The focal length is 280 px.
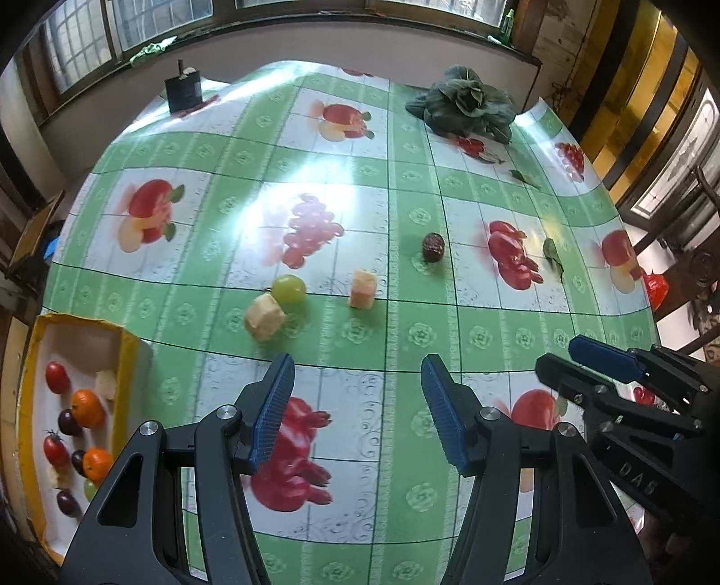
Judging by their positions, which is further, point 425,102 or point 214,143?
point 425,102

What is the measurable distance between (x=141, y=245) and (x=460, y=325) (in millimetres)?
325

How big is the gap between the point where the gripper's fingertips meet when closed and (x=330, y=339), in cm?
8.1

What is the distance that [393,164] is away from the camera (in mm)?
313

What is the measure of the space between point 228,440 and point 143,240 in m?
0.270

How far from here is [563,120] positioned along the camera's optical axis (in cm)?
90.9

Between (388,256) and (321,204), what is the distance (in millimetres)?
90

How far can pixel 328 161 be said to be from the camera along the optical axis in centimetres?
30.7

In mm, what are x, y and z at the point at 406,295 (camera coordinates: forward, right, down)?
(230, 42, 2)

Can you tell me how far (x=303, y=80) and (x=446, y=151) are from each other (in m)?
0.254

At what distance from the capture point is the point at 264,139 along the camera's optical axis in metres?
0.297

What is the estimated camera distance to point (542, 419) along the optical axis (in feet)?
0.603

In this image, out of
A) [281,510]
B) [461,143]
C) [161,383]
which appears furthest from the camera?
[461,143]

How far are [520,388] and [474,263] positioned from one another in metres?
0.125

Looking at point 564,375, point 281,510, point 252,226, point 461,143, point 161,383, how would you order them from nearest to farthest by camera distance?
point 564,375
point 281,510
point 161,383
point 252,226
point 461,143

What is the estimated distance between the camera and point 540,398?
0.193m

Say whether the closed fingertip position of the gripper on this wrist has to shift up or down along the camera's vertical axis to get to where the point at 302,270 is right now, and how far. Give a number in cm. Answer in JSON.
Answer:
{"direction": "up", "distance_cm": 5.5}

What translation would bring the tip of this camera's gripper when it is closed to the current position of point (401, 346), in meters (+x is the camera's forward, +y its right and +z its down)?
(0.080, 0.035, 0.006)

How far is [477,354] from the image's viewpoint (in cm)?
21.0

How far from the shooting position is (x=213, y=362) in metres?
0.194

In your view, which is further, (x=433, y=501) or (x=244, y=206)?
(x=244, y=206)

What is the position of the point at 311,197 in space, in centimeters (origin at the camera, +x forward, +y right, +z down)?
(27.7, -4.8, -10.1)

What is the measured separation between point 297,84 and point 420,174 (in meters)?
0.248

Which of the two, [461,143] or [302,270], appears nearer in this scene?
[302,270]

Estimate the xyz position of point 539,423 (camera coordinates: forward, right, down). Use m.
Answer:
(0.182, 0.158, 0.112)

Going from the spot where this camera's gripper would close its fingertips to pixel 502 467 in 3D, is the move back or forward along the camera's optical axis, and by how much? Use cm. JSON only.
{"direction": "back", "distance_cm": 7.8}

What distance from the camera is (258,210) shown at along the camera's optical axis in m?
0.265
